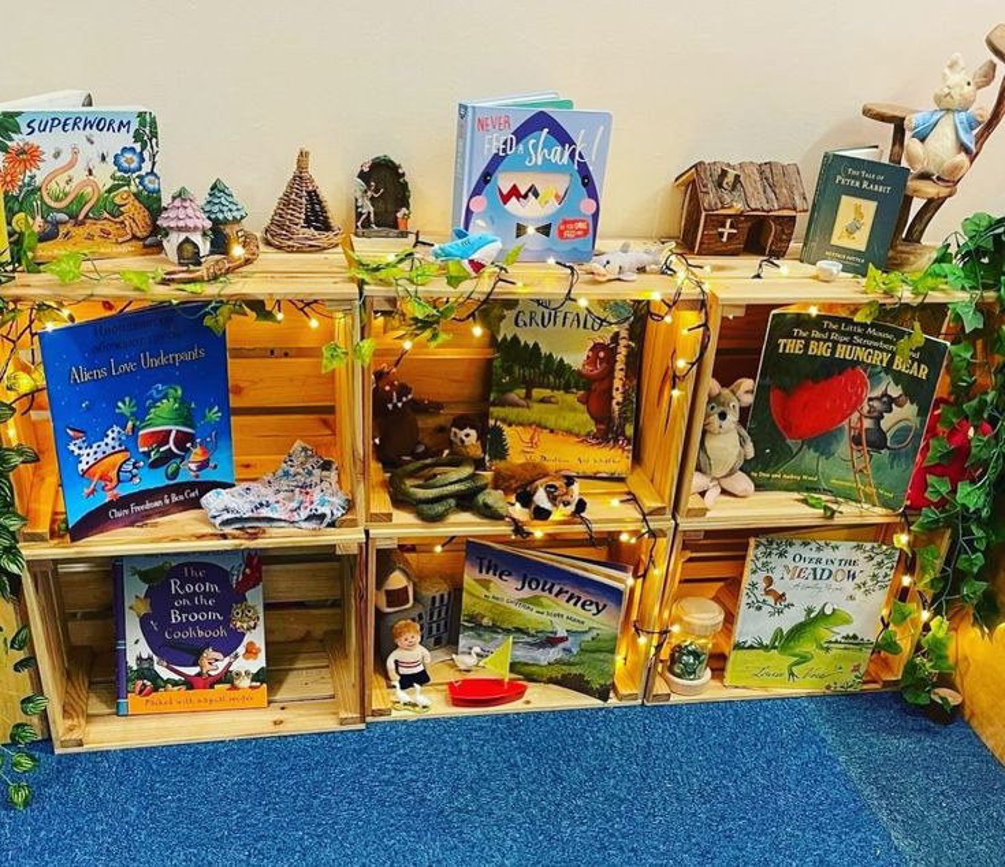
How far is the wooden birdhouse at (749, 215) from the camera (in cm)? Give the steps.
Opposite edges: (680, 208), (808, 208)
Real size ~ 24.2 cm
Apparent size = 808 - 680 = 128 px
Focal length ~ 1040 px
Depth = focal length * real size / apparent size = 1040 * 24.2 / 128 = 196.6 cm
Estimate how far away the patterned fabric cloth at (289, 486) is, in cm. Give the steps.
Opposite edges: (217, 529), (335, 462)
Real size ~ 24.9 cm
Apparent size = sqrt((335 - 217)**2 + (529 - 462)**2) = 136 px
Depth = focal length * real size / apparent size = 1040 * 24.9 / 136 = 190.4 cm
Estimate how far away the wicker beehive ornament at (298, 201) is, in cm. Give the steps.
Opposite edges: (302, 148), (302, 252)
Real size ~ 18.3 cm
Apparent size = 252 - 148 = 104 px
Depth = focal length * real size / apparent size = 1040 * 18.3 / 104 = 183.0 cm
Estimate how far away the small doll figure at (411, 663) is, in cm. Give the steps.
Opposite edges: (408, 619), (408, 705)
Real size ~ 17.5 cm
Apparent size = 705 - 619 = 86 px
Depth = focal length * real size / apparent size = 1040 * 17.5 / 86 = 211.6 cm
